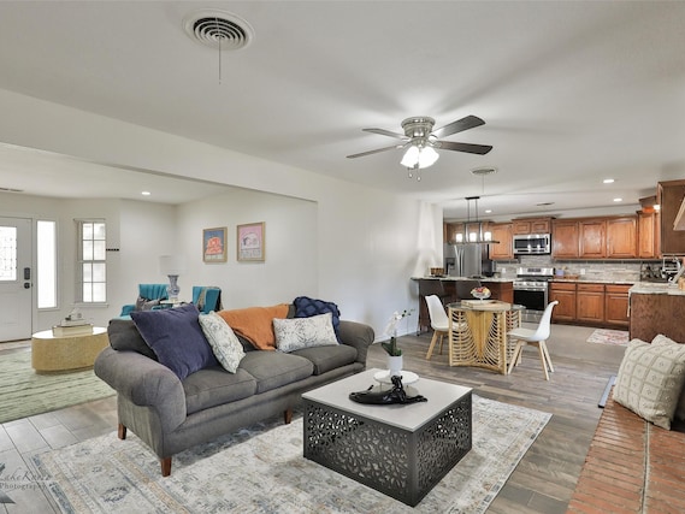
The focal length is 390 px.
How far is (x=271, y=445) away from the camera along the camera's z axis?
2.60 m

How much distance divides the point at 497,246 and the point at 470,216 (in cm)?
94

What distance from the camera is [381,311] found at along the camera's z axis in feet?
19.5

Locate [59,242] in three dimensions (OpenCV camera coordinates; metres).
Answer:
(-4.86, -0.25, 6.64)

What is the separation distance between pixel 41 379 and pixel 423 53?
15.6 feet

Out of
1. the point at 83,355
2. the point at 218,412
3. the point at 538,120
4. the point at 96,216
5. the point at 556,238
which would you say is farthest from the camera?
the point at 556,238

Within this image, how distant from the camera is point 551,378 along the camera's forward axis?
13.3 feet

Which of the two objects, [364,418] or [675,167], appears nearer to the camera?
[364,418]

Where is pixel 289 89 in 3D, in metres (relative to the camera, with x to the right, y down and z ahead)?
(-0.35, -1.09, 2.52)

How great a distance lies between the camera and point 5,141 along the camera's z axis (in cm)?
254

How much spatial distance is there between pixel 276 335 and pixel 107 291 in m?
4.74

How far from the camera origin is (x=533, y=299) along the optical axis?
7600mm

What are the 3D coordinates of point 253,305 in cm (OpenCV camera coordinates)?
(-130, 70, 563)

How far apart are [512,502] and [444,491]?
337 millimetres

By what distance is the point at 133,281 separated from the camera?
6944 mm

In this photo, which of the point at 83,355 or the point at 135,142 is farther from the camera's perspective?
the point at 83,355

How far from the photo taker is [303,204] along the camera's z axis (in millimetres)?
4979

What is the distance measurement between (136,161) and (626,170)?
208 inches

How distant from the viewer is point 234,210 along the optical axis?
6.02 metres

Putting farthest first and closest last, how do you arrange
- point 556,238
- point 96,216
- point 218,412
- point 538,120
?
point 556,238
point 96,216
point 538,120
point 218,412

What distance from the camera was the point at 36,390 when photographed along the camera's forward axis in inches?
147

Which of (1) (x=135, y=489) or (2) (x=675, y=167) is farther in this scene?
(2) (x=675, y=167)

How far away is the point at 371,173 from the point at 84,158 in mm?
3053
